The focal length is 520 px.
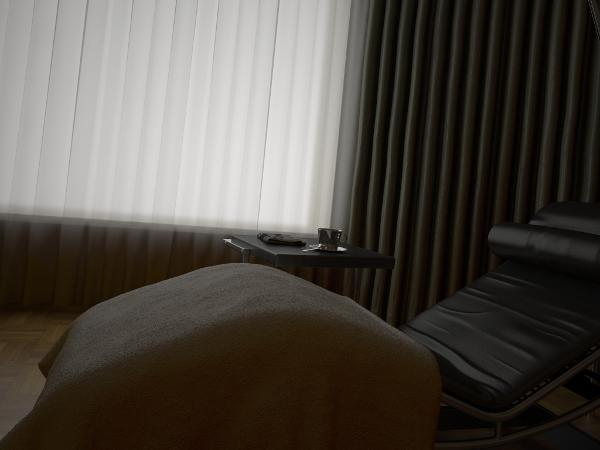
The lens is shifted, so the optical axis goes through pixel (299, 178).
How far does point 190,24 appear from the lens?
109 inches

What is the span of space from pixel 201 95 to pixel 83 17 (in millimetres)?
701

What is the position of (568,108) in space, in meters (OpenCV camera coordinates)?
(1.28, -0.33, 2.48)

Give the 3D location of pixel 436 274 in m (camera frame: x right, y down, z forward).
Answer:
(0.71, 0.50, 2.68)

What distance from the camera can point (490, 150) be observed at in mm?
2653

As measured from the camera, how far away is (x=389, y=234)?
282 cm

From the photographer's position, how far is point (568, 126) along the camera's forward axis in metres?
2.46

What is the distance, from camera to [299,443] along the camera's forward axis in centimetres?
102

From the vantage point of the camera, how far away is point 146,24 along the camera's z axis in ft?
8.93

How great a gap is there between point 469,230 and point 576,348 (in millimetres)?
1476

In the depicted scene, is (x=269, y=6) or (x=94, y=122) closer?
(x=94, y=122)

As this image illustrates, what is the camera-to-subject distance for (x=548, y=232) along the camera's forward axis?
5.24ft

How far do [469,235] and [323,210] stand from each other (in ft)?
2.69

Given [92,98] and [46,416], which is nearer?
[46,416]

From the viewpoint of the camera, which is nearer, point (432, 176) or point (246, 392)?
point (246, 392)

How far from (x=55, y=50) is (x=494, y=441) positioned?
2.49 metres

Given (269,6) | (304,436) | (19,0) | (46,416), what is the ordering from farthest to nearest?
(269,6) → (19,0) → (304,436) → (46,416)

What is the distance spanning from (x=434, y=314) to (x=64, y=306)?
6.49ft

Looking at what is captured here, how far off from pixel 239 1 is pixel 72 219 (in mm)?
1450

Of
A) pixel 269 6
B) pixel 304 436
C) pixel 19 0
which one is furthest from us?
pixel 269 6

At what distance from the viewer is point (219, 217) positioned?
2812mm

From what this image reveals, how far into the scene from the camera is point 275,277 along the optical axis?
1400mm

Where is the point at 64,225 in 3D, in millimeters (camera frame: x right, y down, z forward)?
(-1177, 235, 2590)
